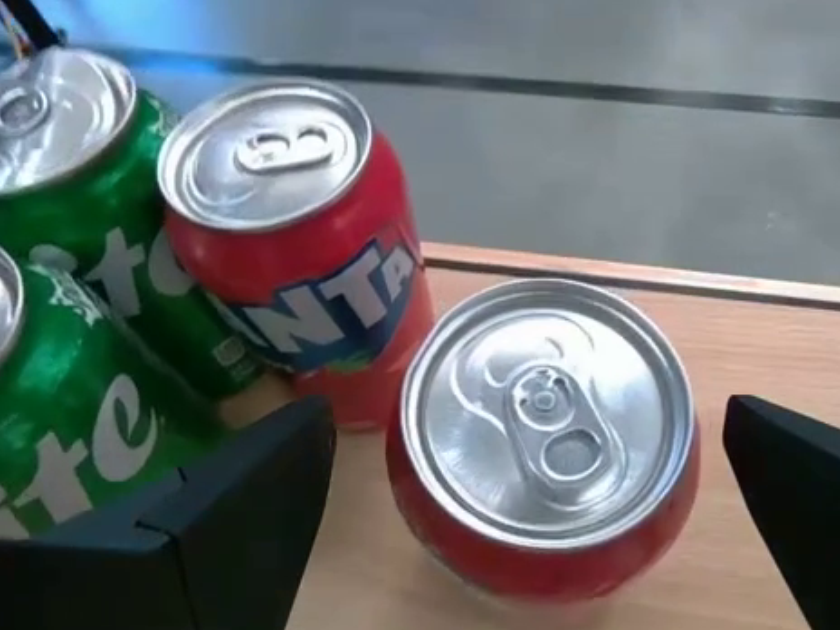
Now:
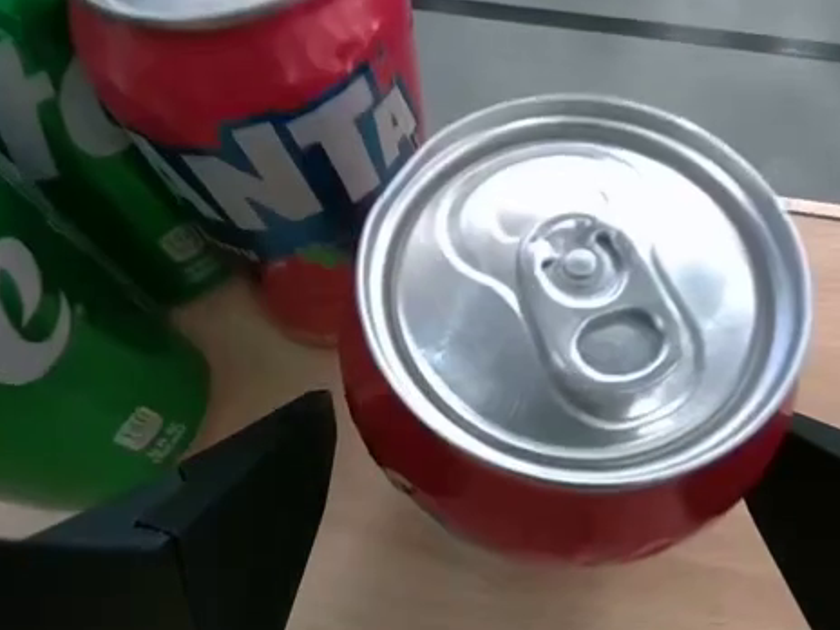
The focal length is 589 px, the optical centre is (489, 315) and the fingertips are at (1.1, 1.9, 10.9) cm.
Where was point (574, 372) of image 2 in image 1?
[542, 475]
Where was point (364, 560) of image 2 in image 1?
[391, 619]
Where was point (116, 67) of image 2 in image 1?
[198, 254]
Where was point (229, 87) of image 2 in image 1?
[276, 266]
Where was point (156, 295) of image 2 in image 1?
[208, 395]
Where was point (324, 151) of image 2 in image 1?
[345, 298]
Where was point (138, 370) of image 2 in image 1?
[200, 460]
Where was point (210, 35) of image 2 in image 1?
[266, 234]
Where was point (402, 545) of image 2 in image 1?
[424, 604]
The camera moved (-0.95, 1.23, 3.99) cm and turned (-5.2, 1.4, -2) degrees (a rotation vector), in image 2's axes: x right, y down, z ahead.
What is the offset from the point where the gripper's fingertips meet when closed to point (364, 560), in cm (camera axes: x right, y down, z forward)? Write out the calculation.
In image 1: (391, 619)
Lens distortion: small, but there's too little parallax to triangulate reliably
Depth ≈ 17.0 cm
Right of the camera = (x − centre x) × depth / focal length = (364 − 489) × 17.0 / 589 = -3.6 cm
Down from the camera = (y − centre y) × depth / focal length = (560 − 315) × 17.0 / 589 = 7.1 cm
Offset = (right, down, depth) − fingertips = (-3.6, 7.1, 17.0) − (1.1, 1.9, 10.9) = (-4.7, 5.2, 6.1) cm
If I closed now, would that point be between the fingertips? no
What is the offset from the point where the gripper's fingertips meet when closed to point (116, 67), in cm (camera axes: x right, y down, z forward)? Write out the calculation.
In image 1: (198, 254)
Lens distortion: small
With the camera's turn undone = (198, 254) rotated by (5.2, -1.4, 2) degrees = (179, 187)
Disparity in y = 187 − 67 = 120 px
Pixels from centre = 187 − 315 = -128 px
Depth = (focal length × move down − pixels from centre × move ahead) / disparity = (589 × 1.23 − (-128) × 3.99) / 120 = (724.47 − (-510.72)) / 120 = 1235.19 / 120 = 10.3 cm
Right of the camera = (x − centre x) × depth / focal length = (116 − 489) × 10.3 / 589 = -6.5 cm
Down from the camera = (y − centre y) × depth / focal length = (67 − 315) × 10.3 / 589 = -4.3 cm
Offset = (right, down, depth) − fingertips = (-6.5, -4.3, 10.3) − (1.1, 1.9, 10.9) = (-7.6, -6.2, -0.6) cm
If I closed now, would that point be between the fingertips? no
